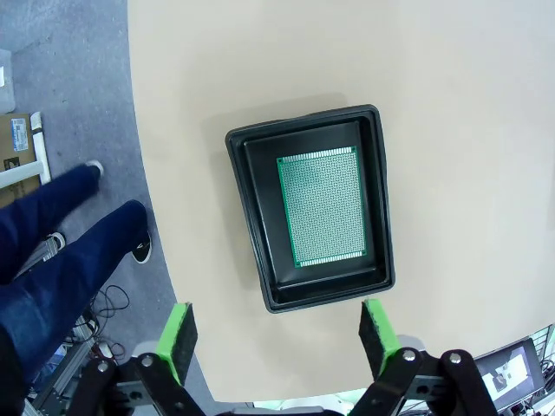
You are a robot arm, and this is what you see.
- Estimate, in the real 3D scene, the distance from the spot at (241, 100) to the spot at (352, 284). Measure in millimeters. A rough figure will do.
- 220 mm
- Estimate, in the real 3D scene, the distance from the spot at (22, 282) to the tray @ (248, 217). Measure in millimeters. A rough figure will do.
- 624 mm
- Estimate, in the real 3D scene, the distance from the spot at (48, 384) to the spot at (174, 54). Measure in millimeters. A rough figure will do.
- 1391 mm
- Estimate, in the real 3D scene, the distance from the spot at (409, 165) to the spot at (393, 293). Measure in millimeters. A rough figure will do.
- 154 mm
